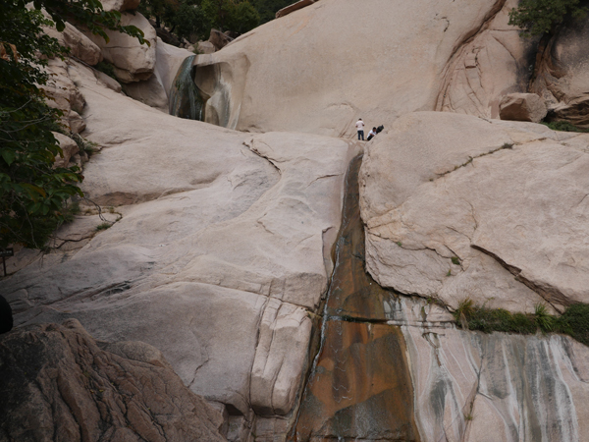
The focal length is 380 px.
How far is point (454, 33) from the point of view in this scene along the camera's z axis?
1750 cm

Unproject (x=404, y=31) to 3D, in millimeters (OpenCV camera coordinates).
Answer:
(5262, -9003, 18266)

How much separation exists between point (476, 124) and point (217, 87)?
52.3 ft

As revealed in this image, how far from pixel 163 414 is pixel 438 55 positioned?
1811 centimetres

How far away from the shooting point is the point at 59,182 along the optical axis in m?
4.35

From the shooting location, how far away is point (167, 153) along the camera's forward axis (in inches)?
493

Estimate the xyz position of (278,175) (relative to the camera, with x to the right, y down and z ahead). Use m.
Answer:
(-0.50, -1.42, 11.94)

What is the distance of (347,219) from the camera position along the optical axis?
35.7 ft

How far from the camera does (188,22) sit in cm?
3259

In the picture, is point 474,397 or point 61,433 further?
point 474,397

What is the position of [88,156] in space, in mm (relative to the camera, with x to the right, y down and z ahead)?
(-6420, -2007, 11969)

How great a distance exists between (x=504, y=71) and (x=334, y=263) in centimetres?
1308

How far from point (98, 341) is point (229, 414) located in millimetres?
2397

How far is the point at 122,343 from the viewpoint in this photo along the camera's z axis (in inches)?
211

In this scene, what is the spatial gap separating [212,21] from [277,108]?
62.9 ft

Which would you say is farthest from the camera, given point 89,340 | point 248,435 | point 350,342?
point 350,342

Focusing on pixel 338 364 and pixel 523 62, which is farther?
pixel 523 62

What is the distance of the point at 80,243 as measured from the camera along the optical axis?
931cm

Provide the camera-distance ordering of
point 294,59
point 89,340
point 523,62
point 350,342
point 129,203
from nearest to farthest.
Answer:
point 89,340 < point 350,342 < point 129,203 < point 523,62 < point 294,59

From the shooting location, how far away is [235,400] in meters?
6.16

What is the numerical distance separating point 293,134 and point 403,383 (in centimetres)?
985

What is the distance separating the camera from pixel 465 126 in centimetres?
1059

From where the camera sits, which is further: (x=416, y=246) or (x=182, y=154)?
(x=182, y=154)
